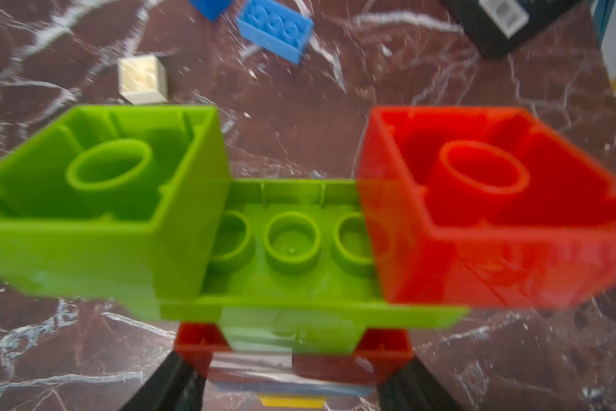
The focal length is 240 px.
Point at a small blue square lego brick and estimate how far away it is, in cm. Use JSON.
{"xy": [273, 26], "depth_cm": 22.4}
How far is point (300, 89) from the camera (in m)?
0.238
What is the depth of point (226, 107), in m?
0.235
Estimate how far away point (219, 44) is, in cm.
24.2
